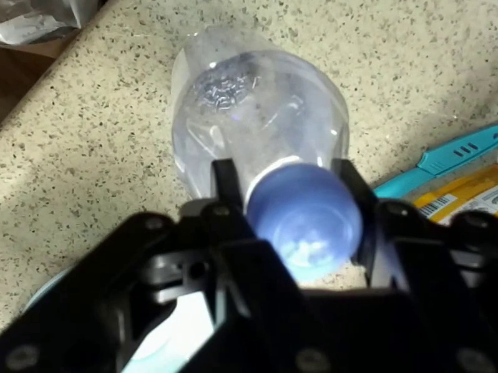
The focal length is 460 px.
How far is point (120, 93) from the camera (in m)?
0.37
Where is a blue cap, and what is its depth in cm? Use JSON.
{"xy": [303, 213], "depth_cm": 13.6}
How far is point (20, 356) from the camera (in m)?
0.08
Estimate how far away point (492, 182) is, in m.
0.40
